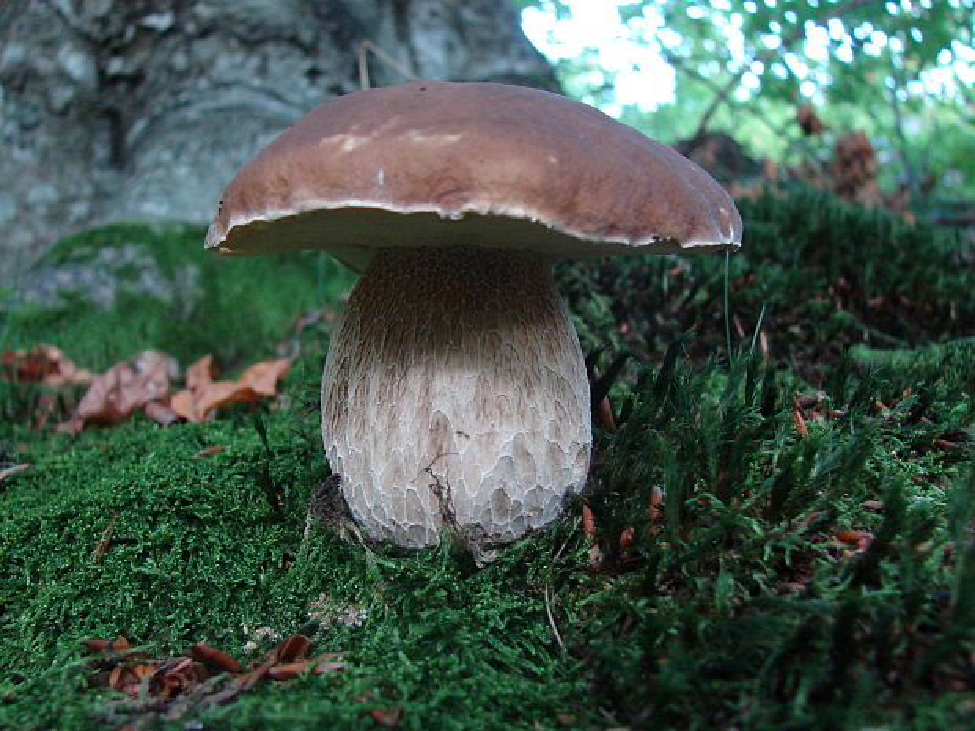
Given the mushroom at [461, 285] and the fallen leaf at [225, 390], the farther one from the lens is the fallen leaf.
The distance of the fallen leaf at [225, 390] from the mushroom at [461, 285] is about 0.185 m.
The breadth of the mushroom at [461, 285] is about 0.144 m.
